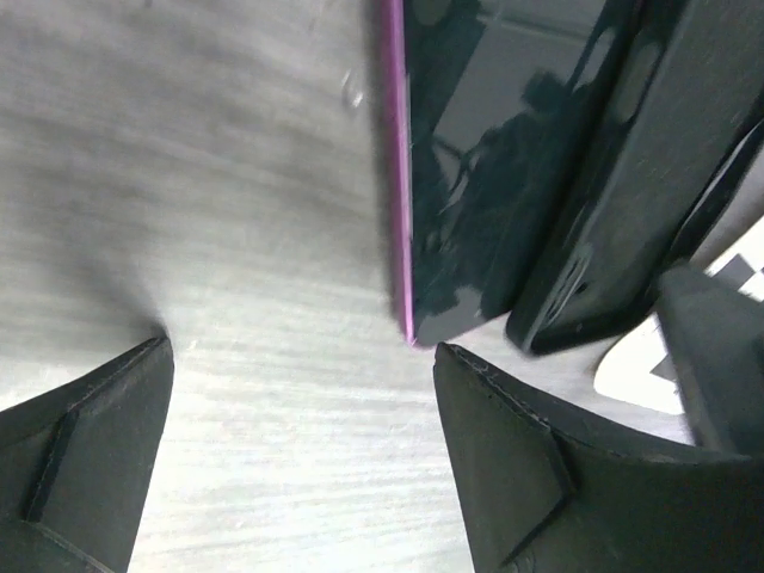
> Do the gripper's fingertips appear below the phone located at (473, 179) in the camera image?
yes
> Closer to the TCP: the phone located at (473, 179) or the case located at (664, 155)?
the phone
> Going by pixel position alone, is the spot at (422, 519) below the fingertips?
yes
